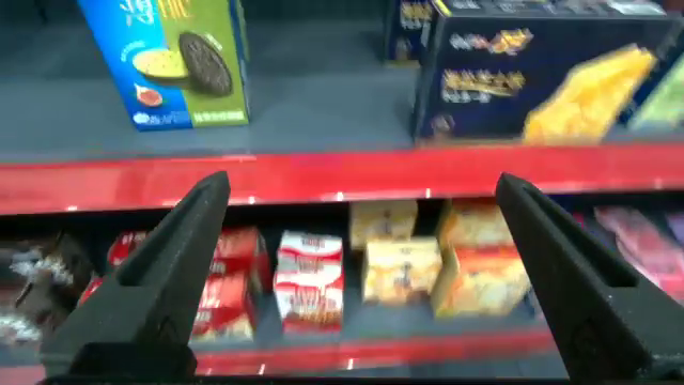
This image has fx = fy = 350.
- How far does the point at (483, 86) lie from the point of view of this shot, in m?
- It's about 0.261 m away.
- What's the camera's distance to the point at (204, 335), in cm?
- 62.5 cm from the camera.
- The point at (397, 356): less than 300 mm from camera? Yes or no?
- no
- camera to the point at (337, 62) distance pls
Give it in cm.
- It's roughly 41.8 cm from the lens.
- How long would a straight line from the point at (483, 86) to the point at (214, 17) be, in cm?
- About 20.0 cm.
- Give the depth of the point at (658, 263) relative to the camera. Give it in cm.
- I'd say 70.8 cm.
